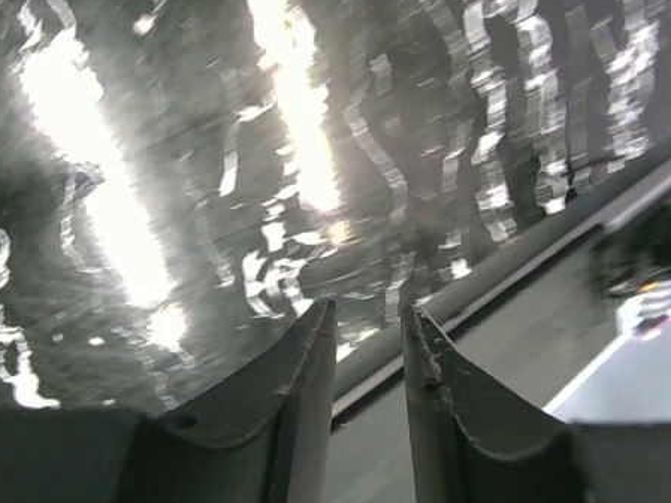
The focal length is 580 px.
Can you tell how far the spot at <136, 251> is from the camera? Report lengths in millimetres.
255
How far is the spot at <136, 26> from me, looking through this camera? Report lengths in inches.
9.2
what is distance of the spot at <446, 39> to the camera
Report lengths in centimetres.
32.7
